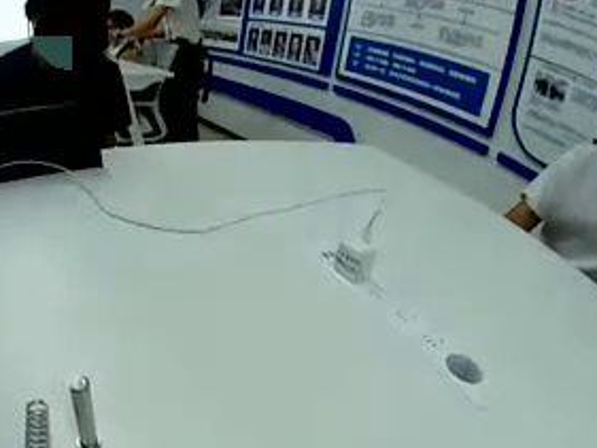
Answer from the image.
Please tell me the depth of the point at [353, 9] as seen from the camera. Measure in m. 2.7 m
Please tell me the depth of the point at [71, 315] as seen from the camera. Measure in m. 0.3 m
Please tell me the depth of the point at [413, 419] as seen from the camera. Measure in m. 0.3 m
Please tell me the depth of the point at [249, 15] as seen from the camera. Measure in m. 3.6 m
